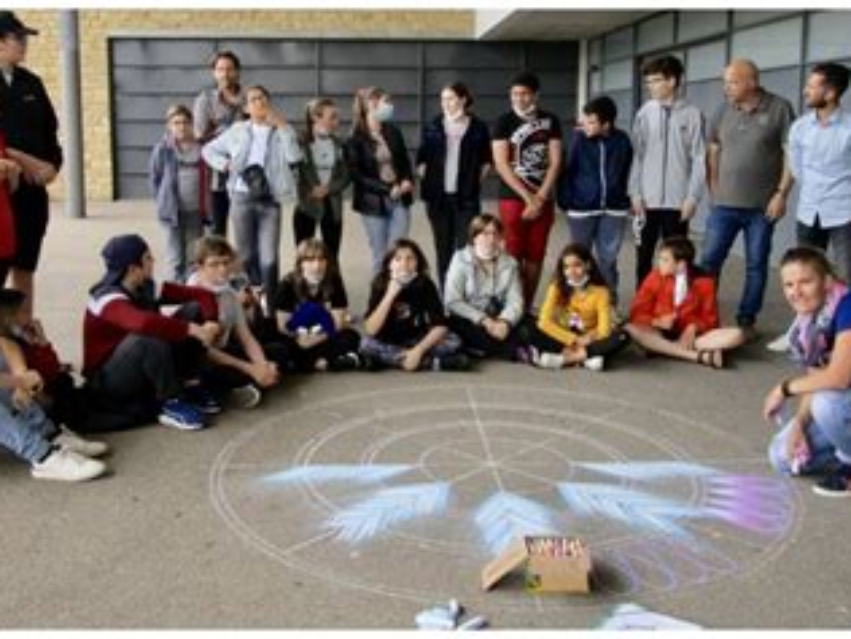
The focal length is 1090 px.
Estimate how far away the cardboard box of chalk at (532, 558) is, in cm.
316.8
